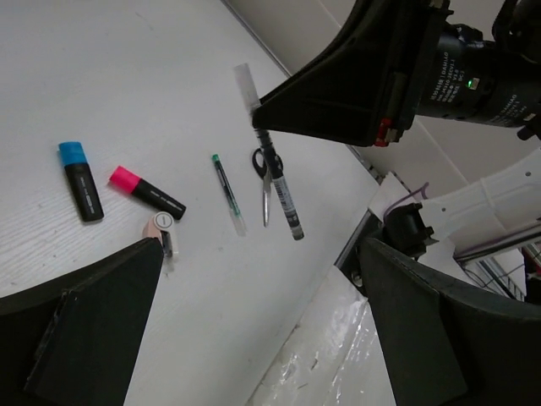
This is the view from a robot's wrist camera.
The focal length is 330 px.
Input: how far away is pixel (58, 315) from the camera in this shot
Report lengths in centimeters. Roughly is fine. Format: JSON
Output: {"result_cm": 8}
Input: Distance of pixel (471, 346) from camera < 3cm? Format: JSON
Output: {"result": false}
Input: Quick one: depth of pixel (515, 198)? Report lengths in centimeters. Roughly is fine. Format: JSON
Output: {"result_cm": 47}
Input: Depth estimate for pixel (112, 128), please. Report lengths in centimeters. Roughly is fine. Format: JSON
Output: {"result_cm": 47}
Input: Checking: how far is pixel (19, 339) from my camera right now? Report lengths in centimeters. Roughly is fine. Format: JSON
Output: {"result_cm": 7}
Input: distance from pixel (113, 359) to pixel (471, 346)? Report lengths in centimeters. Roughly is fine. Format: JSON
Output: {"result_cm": 10}
